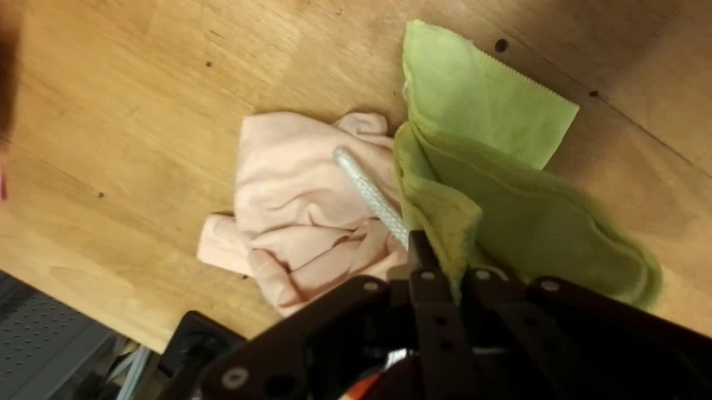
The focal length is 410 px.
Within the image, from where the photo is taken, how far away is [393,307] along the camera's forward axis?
0.394 ft

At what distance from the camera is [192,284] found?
1.358 feet

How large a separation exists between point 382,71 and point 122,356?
64.71 inches

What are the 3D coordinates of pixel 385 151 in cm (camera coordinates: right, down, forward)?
(2.1, -3.8, 30.6)

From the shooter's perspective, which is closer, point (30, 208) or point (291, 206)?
point (291, 206)

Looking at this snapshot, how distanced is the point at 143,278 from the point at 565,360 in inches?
16.81

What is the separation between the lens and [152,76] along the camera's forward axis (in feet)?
1.110

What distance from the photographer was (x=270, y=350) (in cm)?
9.2

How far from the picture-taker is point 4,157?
384 mm

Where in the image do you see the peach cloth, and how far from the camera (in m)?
(300, 183), 0.319 m

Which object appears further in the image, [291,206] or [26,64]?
[26,64]

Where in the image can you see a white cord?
(371, 194)

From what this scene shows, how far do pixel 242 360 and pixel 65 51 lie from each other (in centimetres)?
36.7

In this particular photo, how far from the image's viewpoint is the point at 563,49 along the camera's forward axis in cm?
29.4

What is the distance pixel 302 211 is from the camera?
0.312 meters

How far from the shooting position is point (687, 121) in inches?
11.91

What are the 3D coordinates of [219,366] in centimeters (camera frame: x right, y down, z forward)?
(-3.0, 3.5, 8.8)

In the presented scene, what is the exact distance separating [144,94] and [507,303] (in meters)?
0.345
